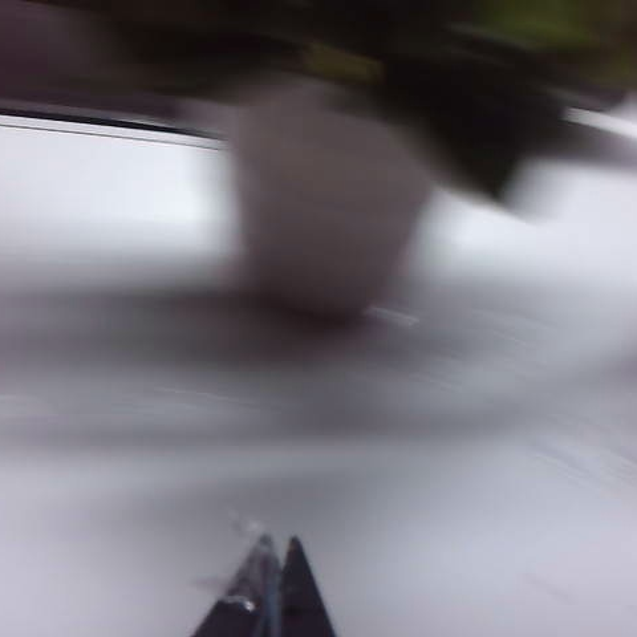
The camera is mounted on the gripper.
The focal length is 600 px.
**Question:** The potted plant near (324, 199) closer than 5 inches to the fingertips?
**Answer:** Nope.

